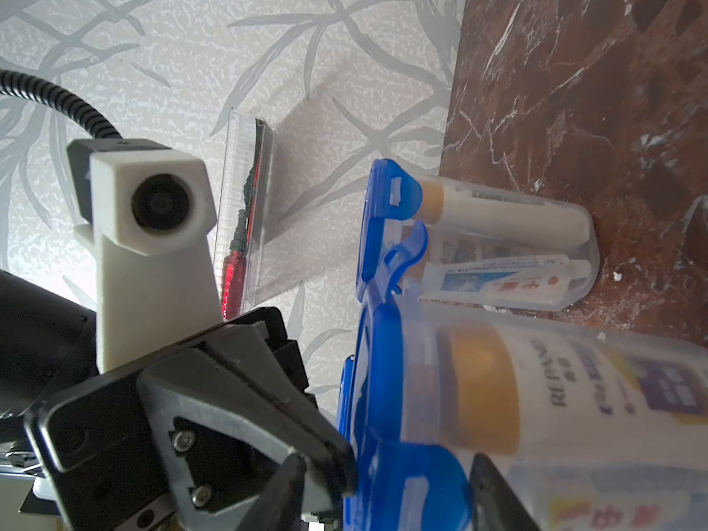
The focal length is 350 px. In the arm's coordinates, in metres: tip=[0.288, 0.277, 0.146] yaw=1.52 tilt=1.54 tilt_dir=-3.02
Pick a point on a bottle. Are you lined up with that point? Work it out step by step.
Bottle: pixel (624, 403)
Where the gripper would land if lowered vertically: (565, 486)
Offset right in the picture ≈ 0.016 m
Offset up in the picture ≈ 0.017 m
Picture right, in the arm's axes = (cos(yaw), sin(yaw)) = (cos(1.52), sin(1.52)) = (0.051, 0.999)
Picture up, in the arm's axes = (-sin(yaw), cos(yaw)) = (-0.999, 0.051)
Move = offset right × picture right + offset up × picture up = 0.016 × (0.051, 0.999) + 0.017 × (-0.999, 0.051) = (-0.016, 0.017) m
New position = tip + move = (0.288, 0.277) + (-0.016, 0.017) = (0.272, 0.294) m
Distance to move = √((-0.016)² + 0.017²) = 0.023 m
Lined up (within 0.02 m)? 0.023 ≥ 0.02, so no
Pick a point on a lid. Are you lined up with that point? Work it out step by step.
Lid: pixel (375, 379)
Where the gripper would land if lowered vertically: (565, 486)
Offset right in the picture ≈ 0.017 m (measured in the arm's xy plane; from this camera angle, the point appears left of the landing spot)
Offset up in the picture ≈ 0.013 m
Picture right, in the arm's axes = (cos(yaw), sin(yaw)) = (cos(1.52), sin(1.52)) = (0.051, 0.999)
Picture up, in the arm's axes = (-sin(yaw), cos(yaw)) = (-0.999, 0.051)
Move = offset right × picture right + offset up × picture up = 0.017 × (0.051, 0.999) + 0.013 × (-0.999, 0.051) = (-0.012, 0.018) m
New position = tip + move = (0.288, 0.277) + (-0.012, 0.018) = (0.276, 0.295) m
Distance to move = √((-0.012)² + 0.018²) = 0.022 m
Lined up (within 0.02 m)? 0.022 ≥ 0.02, so no
